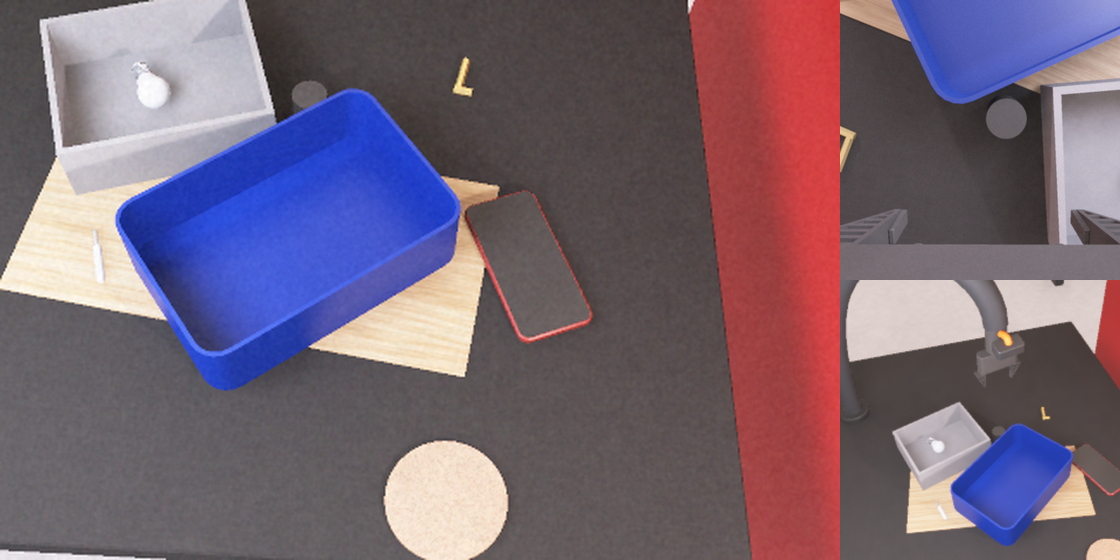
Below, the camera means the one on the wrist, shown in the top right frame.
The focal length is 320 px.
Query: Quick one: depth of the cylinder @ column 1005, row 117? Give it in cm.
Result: 26.3 cm
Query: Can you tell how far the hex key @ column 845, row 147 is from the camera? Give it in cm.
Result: 32.0 cm
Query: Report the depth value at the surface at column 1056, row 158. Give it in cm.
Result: 25.6 cm
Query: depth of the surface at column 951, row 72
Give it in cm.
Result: 30.5 cm
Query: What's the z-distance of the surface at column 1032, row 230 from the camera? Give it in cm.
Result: 33.9 cm
